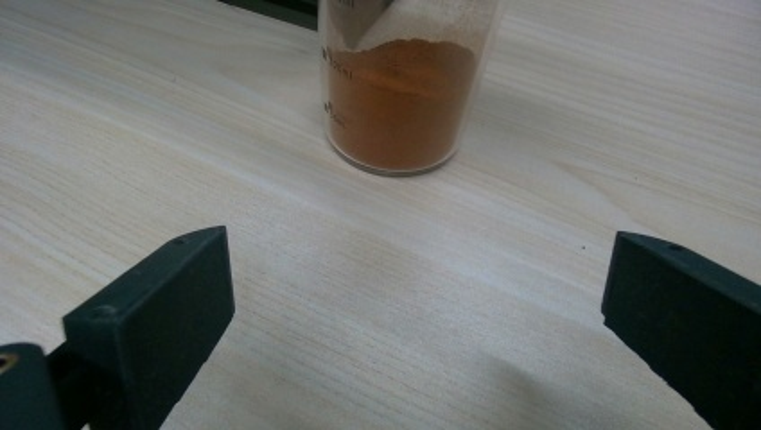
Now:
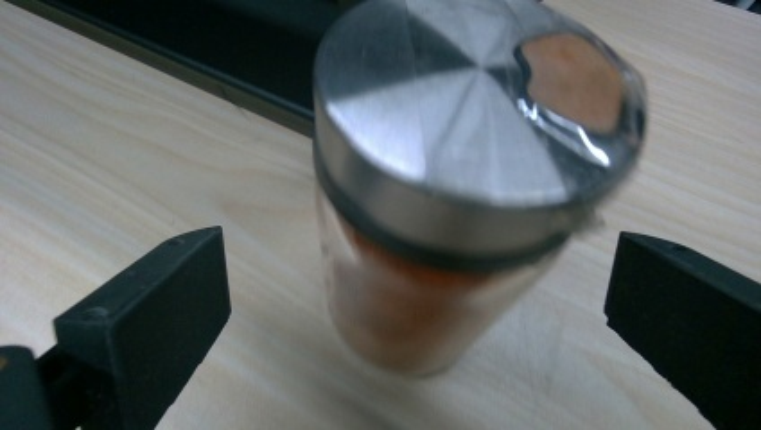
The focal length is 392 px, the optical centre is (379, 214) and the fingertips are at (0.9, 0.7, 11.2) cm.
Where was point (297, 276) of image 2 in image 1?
[293, 114]
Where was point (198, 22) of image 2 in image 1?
out of view
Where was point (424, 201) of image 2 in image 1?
out of view
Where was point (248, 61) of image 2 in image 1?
out of view
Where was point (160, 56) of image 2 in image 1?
out of view
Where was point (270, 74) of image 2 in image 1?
out of view
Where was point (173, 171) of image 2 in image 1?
[171, 46]
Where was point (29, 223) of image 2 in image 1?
[33, 79]
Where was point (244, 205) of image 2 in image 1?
[241, 68]
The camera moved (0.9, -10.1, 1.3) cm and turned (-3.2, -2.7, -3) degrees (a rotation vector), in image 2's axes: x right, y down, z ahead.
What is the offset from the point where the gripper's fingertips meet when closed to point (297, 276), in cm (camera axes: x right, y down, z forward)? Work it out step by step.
Match in image 1: (293, 114)
Lens distortion: small
Without the rotation = (293, 114) rotated by (3.2, 2.7, 3) degrees = (317, 87)
Parallax in y = 87 - 276 = -189 px
Pixels from centre = 87 - 214 = -127 px
Depth = (focal length * move down - pixels from centre * move ahead) / parallax = (392 * (-10.1) - (-127) * 1.3) / (-189) = (-3959.2 - (-165.1)) / (-189) = -3794.1 / (-189) = 20.1 cm
Right of the camera = (x - centre x) * depth / focal length = (297 - 379) * 20.1 / 392 = -4.2 cm
Down from the camera = (y - centre y) * depth / focal length = (276 - 214) * 20.1 / 392 = 3.2 cm
From the fingertips = (right, down, depth) - fingertips = (-4.2, 3.2, 20.1) - (0.9, 0.7, 11.2) = (-5.1, 2.5, 8.9) cm
Between the fingers? no
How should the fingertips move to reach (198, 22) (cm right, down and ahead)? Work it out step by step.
Match in image 1: out of view, so can't triangulate
Depth ~ 27.9 cm
Right of the camera ~ -13.1 cm
Down from the camera ~ -13.9 cm
From the fingertips = (right, down, depth) - fingertips = (-13.1, -13.9, 27.9) - (0.9, 0.7, 11.2) = (-14.0, -14.6, 16.7) cm
Between the fingers? no
